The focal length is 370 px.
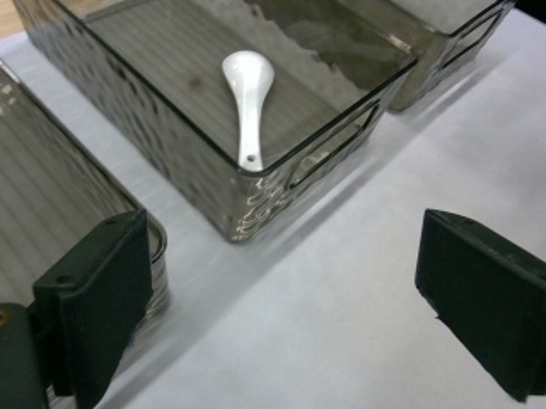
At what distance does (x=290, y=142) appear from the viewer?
281 mm

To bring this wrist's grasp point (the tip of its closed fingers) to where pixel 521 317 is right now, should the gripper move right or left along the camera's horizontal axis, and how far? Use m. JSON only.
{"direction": "right", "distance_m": 0.041}

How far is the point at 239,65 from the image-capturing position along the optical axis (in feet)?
0.943

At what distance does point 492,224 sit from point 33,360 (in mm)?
297

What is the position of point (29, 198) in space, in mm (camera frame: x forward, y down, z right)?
(220, -4, -150)

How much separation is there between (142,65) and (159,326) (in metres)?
0.210

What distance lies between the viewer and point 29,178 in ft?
0.742

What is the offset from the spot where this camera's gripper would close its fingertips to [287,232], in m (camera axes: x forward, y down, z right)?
(0.128, 0.011, 0.005)

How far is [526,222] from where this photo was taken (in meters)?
0.283

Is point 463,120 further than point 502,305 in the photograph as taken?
Yes

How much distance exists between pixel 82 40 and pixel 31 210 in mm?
106

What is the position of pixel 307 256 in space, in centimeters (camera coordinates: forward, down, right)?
(23.6, 3.3, 2.2)

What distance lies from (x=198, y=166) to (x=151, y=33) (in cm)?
19.2

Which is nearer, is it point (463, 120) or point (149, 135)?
point (149, 135)

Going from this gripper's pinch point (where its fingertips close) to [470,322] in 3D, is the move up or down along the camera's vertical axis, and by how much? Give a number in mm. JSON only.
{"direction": "down", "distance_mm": 18}

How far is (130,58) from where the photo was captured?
0.299 metres

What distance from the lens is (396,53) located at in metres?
0.245

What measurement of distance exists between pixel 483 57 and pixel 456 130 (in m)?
0.128

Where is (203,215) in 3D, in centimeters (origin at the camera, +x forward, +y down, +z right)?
(23.4, 0.7, -4.4)

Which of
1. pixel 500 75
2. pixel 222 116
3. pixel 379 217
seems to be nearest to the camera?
pixel 379 217

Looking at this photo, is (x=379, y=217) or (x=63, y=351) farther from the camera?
(x=379, y=217)

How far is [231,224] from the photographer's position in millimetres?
211

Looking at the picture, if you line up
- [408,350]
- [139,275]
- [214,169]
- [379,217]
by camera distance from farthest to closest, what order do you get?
[379,217]
[408,350]
[214,169]
[139,275]

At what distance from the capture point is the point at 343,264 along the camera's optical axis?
237mm

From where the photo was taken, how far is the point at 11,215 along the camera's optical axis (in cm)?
21.2

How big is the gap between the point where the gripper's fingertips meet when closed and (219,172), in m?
0.080

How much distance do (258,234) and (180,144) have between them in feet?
0.253
